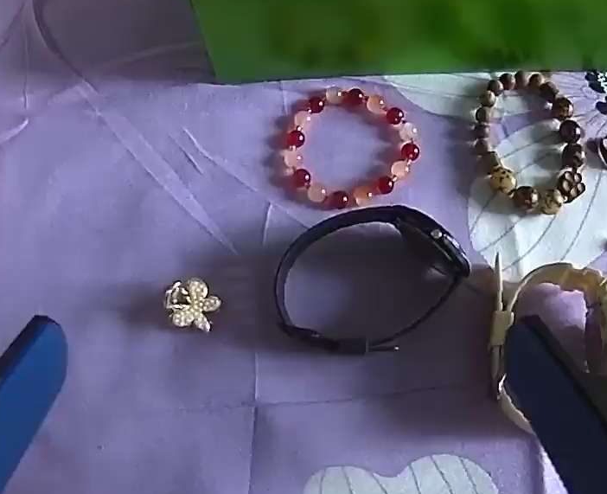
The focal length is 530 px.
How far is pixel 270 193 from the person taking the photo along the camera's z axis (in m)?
0.23

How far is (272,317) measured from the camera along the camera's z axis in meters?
0.21

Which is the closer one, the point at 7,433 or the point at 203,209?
the point at 7,433

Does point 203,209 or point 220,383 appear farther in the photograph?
point 203,209

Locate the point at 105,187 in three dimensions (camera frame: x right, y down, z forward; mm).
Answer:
(-91, -26, 231)

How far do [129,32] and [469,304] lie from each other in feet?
0.71

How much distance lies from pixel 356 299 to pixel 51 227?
5.55 inches

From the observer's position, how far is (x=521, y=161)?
226 mm

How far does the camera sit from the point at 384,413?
199 millimetres

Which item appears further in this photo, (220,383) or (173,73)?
(173,73)

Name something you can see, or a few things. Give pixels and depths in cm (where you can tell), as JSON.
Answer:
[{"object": "black watch", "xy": [370, 281], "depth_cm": 21.4}, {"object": "pearl brooch", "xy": [193, 304], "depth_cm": 20.3}, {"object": "brown wooden bead bracelet", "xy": [530, 156]}]

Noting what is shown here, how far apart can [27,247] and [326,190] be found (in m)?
0.14

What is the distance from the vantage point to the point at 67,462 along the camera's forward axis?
19.6 centimetres

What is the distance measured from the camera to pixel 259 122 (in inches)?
9.33

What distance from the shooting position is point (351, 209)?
20.3 cm

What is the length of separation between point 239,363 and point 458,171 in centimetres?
12.4

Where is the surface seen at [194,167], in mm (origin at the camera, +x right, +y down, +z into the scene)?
(-48, -35, 232)

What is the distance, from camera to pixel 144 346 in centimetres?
21.0
